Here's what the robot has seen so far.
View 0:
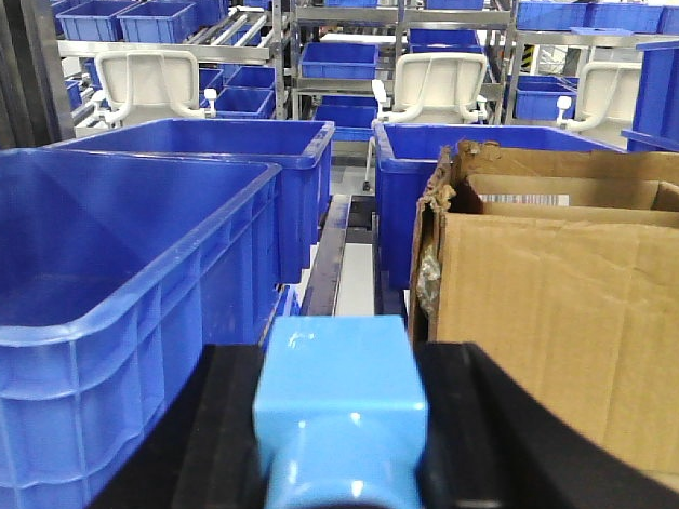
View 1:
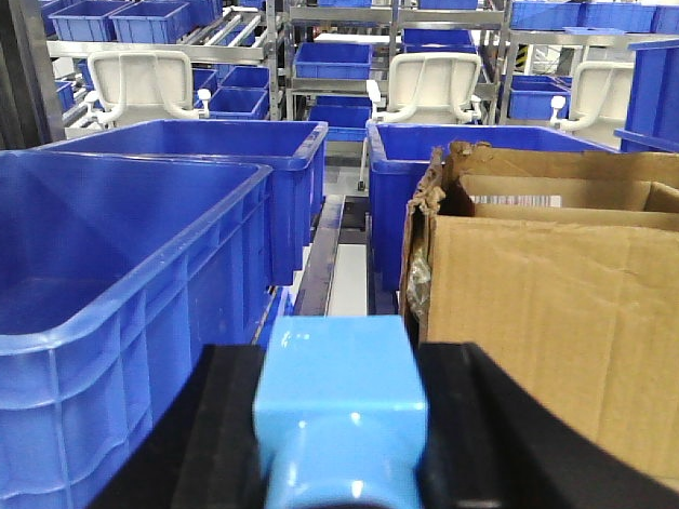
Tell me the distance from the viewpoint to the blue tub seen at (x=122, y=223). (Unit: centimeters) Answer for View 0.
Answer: The depth is 63.5 cm.
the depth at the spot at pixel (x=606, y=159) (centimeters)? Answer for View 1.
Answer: It's about 52.1 cm away.
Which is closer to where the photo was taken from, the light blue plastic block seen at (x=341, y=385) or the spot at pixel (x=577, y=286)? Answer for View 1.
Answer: The light blue plastic block seen at (x=341, y=385).
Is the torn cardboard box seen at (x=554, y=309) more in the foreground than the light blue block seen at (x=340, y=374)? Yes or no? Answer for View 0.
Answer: no
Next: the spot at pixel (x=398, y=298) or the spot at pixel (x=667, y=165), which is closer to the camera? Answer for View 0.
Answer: That would be the spot at pixel (x=667, y=165).
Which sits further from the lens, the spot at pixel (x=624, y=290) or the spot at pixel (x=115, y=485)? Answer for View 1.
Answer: The spot at pixel (x=624, y=290) sits farther back.
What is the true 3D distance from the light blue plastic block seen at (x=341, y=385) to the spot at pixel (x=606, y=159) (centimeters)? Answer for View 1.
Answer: About 51.4 cm apart.
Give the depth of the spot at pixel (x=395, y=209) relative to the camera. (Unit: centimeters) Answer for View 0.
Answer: The depth is 65.2 cm.
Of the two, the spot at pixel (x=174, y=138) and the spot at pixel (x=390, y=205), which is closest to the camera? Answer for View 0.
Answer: The spot at pixel (x=390, y=205) is closest.
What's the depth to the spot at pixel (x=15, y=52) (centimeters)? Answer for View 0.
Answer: Maybe 73.2 cm.
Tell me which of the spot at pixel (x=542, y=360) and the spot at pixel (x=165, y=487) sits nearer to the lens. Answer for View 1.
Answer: The spot at pixel (x=165, y=487) is the nearer one.
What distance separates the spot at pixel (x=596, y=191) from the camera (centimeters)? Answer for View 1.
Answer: About 53.1 cm.
